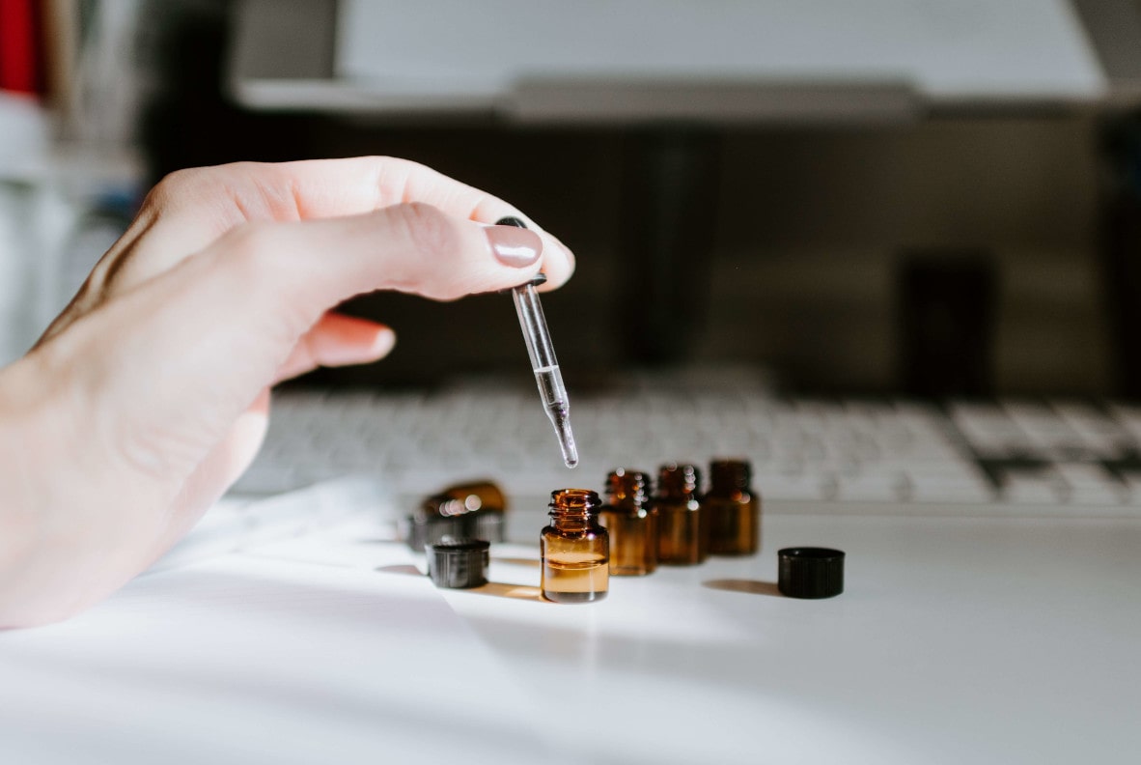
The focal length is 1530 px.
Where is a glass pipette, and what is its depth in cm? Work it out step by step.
Position in the image: (543, 358)
Edges: (507, 217), (572, 466)
Apparent size = √((572 − 507)² + (466 − 217)²) = 257 px
Real size ≈ 6.1 cm
Distance = focal length × real size ÷ apparent size = 1530 × 6.1 ÷ 257 = 36.3 cm
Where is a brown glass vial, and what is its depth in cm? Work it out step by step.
Position in the image: (575, 550)
Edges: (574, 489), (575, 602)
Apparent size = √((575 − 574)² + (602 − 489)²) = 113 px
Real size ≈ 2.5 cm
Distance = focal length × real size ÷ apparent size = 1530 × 2.5 ÷ 113 = 33.8 cm
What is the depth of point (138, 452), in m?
0.309
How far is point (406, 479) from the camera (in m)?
0.425
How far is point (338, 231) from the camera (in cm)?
31.1
